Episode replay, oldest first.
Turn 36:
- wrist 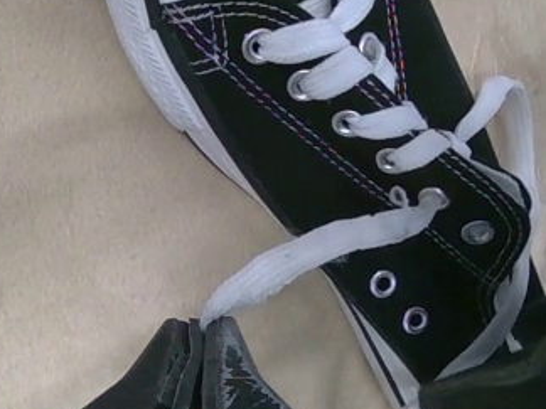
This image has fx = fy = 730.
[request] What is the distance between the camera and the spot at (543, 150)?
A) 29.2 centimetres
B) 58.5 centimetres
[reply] A) 29.2 centimetres
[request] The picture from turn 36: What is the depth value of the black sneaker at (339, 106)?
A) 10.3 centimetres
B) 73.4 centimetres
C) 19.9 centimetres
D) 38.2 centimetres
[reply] C) 19.9 centimetres
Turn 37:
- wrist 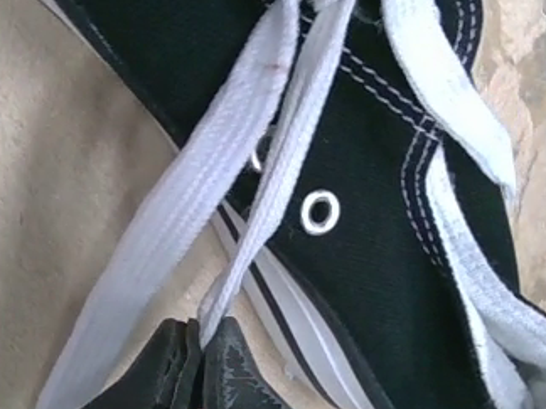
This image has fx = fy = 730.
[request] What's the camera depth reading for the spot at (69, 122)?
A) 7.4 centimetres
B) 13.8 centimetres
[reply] B) 13.8 centimetres
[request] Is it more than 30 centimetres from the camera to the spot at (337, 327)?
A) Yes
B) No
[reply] B) No
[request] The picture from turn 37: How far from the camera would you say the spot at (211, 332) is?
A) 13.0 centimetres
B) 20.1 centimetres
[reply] A) 13.0 centimetres
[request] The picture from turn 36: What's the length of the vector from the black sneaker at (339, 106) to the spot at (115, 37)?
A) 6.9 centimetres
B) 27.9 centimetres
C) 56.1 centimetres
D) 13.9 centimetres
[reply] A) 6.9 centimetres
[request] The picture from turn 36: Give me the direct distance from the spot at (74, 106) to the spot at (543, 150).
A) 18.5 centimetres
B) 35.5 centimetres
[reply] A) 18.5 centimetres
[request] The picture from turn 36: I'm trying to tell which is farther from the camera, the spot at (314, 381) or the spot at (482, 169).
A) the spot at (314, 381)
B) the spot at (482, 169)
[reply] A) the spot at (314, 381)
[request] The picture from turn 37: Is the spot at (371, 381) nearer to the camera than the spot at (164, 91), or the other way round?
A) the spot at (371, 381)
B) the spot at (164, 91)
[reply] B) the spot at (164, 91)
